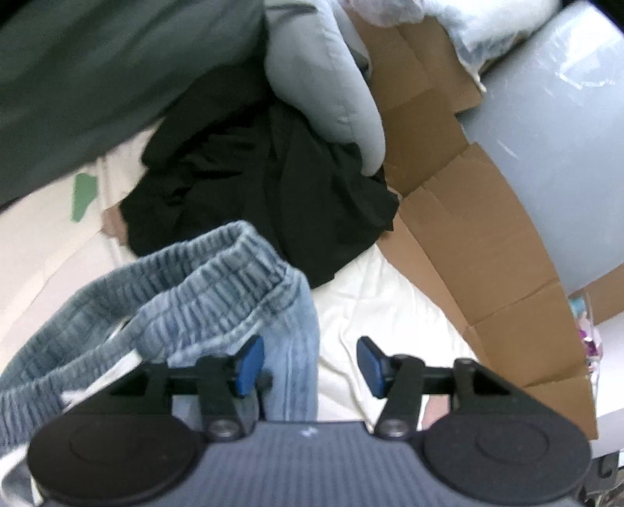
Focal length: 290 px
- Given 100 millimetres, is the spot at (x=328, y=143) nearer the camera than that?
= no
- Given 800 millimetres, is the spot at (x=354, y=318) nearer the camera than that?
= yes
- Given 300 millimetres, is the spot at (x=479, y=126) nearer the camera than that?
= no
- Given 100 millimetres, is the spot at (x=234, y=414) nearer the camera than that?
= yes
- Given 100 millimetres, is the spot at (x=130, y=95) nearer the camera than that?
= no
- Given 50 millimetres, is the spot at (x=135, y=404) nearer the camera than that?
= no
